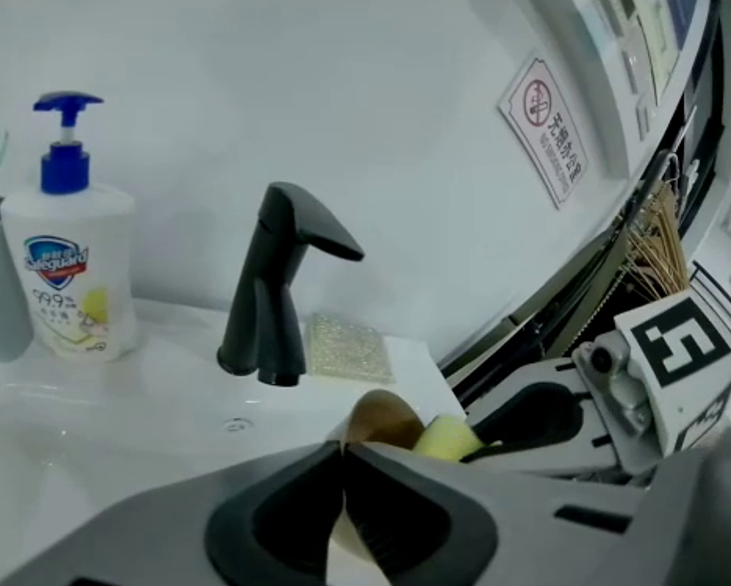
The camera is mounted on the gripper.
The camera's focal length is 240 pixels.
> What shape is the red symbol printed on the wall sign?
A circle with a slash
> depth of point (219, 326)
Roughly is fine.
9 inches
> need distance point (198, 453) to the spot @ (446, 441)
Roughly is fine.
8 inches
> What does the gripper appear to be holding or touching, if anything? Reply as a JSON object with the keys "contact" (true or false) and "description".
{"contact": true, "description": "a rounded brownish object at the fingertips"}
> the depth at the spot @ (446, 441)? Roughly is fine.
5 inches
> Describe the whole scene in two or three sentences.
A gripper with black fingertips reaches toward a white sink that has a black faucet. A white soap bottle with a blue pump stands to the left, and a no-smoking sign is on the pale wall behind. The right side is cluttered, with a bundle of thin sticks and a black-and-white square marker.
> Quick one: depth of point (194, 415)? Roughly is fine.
6 inches
